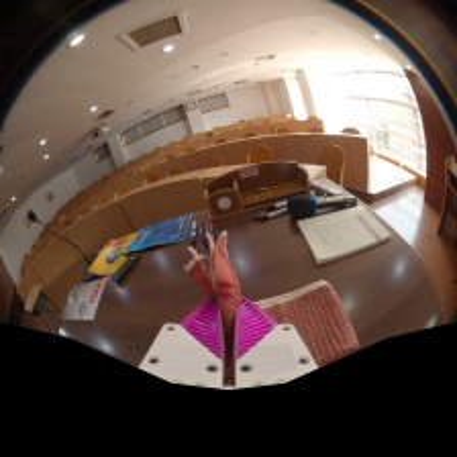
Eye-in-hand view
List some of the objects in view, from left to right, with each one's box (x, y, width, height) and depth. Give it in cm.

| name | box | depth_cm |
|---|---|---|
| yellow book | [88, 233, 49, 42] | 65.9 |
| blue book | [129, 214, 63, 39] | 70.6 |
| wooden chair | [143, 173, 18, 13] | 313.0 |
| wooden desk organizer | [204, 161, 106, 59] | 63.6 |
| wooden chair | [206, 155, 16, 12] | 253.2 |
| wooden chair | [247, 145, 26, 18] | 235.1 |
| red checkered cloth | [257, 282, 102, 85] | 25.6 |
| black microphone | [288, 194, 69, 26] | 52.7 |
| white notebook | [298, 206, 92, 59] | 42.0 |
| wooden chair | [318, 145, 27, 41] | 163.8 |

